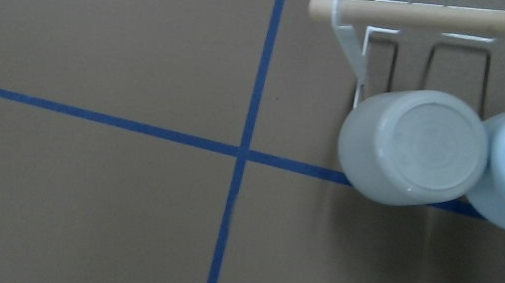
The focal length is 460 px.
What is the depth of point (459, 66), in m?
0.383
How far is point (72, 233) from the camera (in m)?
0.476
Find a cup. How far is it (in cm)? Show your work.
Position in the image: (413, 147)
Endpoints: (408, 91), (417, 204)
Size in the image = √((417 − 408)² + (204 − 91)²) = 113 px
Real size ≈ 5.8 cm
Distance = focal length × real size / size in the image = 460 × 5.8 / 113 = 23.6 cm
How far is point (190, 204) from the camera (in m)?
0.439
